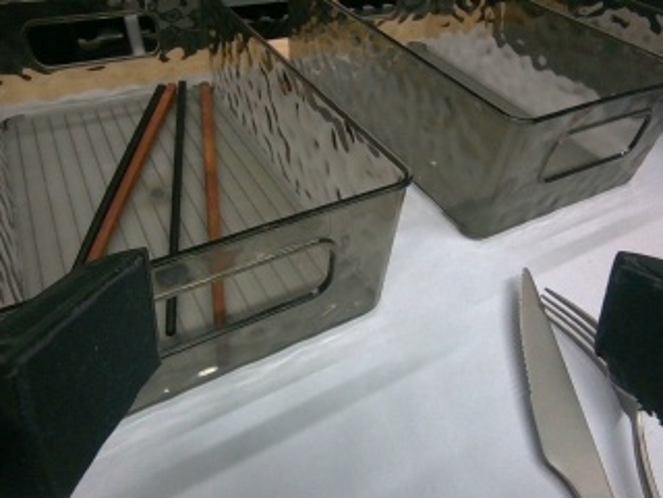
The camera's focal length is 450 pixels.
Q: Which one is less deep in the scene, pixel (349, 384) or pixel (539, 65)?
A: pixel (349, 384)
Q: Which one is less deep in the scene, pixel (384, 158) or pixel (463, 160)?
A: pixel (384, 158)
Q: Which one is less deep in the scene, the fork at (583, 320) or pixel (197, 119)?
A: fork at (583, 320)
Q: Which one is less deep in the scene, pixel (46, 84) or pixel (380, 250)?
A: pixel (380, 250)
Q: How far does the fork at (583, 320) sit from pixel (46, 84)? Give it in m. Round it. Number only.
A: 0.37
Q: Length of the straight line joining pixel (197, 119) and pixel (463, 160)? Give it in m. Round it. Number only.
A: 0.19
Q: Determine the distance from pixel (384, 158) to pixel (539, 65). Give it in m. Round it. Number only.
A: 0.25
